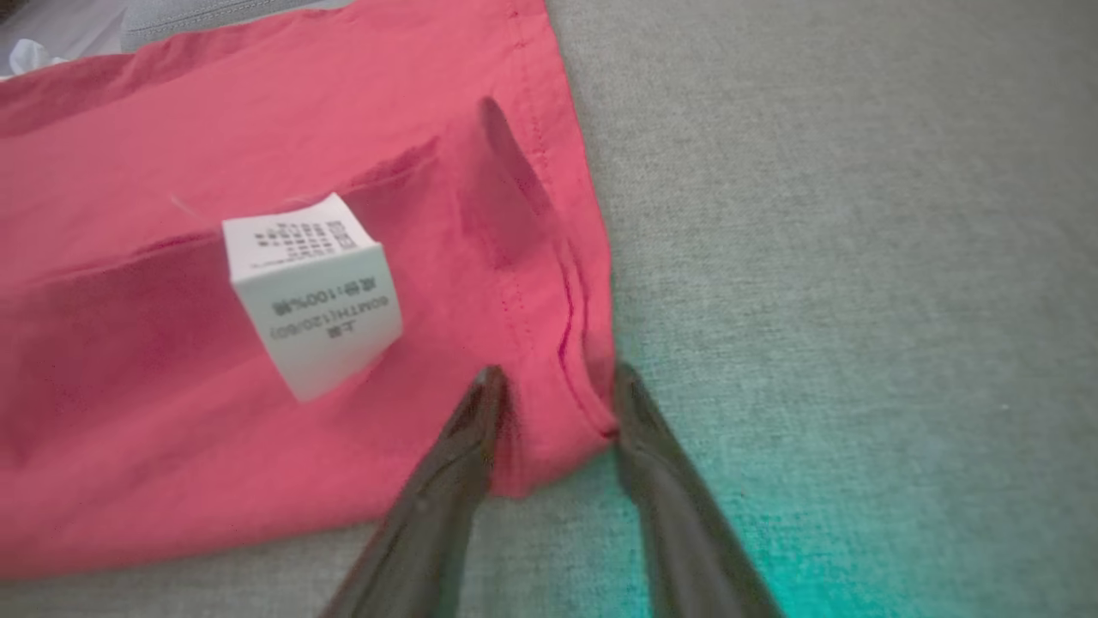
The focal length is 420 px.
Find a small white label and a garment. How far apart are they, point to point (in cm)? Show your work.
Small white label: pixel (313, 293), depth ≈ 8.5 cm
Garment: pixel (549, 429), depth ≈ 9.5 cm
Offset across the image ≈ 5.6 cm
Depth offset = 9.5 - 8.5 = 1.0 cm
Straight-line distance = √(offset across the image² + depth offset²) = √(5.6² + 1.0²) = 5.7 cm
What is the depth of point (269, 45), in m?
0.20
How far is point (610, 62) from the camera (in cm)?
15.6
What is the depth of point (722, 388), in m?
0.10
